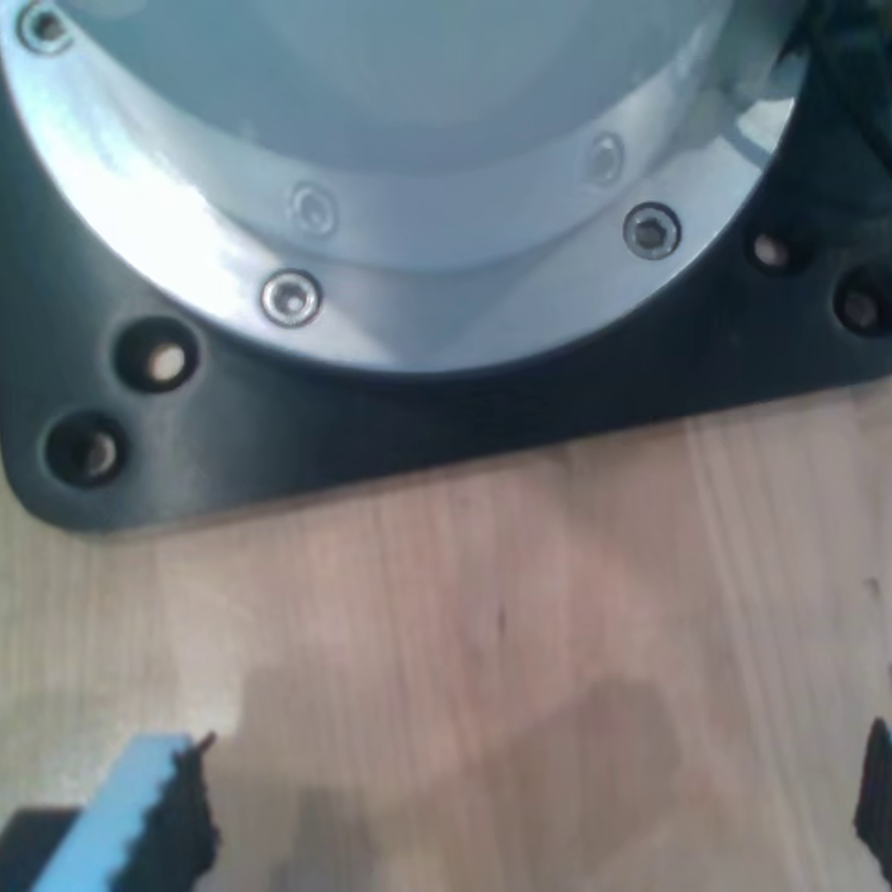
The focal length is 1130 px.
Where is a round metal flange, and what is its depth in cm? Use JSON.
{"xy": [511, 287], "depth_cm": 16.8}
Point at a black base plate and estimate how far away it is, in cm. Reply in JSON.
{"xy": [259, 426], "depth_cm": 17.6}
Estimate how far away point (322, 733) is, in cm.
17.6
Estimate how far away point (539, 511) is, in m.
0.18
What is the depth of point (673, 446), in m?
0.18
